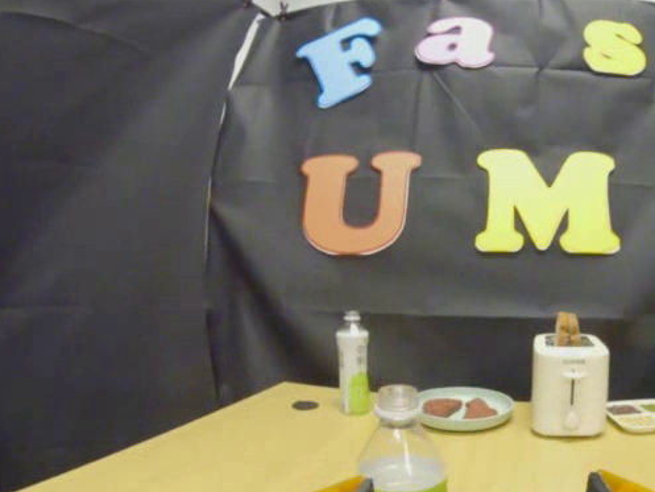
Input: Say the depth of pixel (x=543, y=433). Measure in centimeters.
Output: 56.4
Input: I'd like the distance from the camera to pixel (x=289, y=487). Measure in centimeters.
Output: 45.2
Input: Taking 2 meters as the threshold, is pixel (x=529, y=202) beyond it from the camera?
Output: no
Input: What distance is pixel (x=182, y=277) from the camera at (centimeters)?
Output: 111.9
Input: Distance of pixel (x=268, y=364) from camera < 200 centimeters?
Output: yes
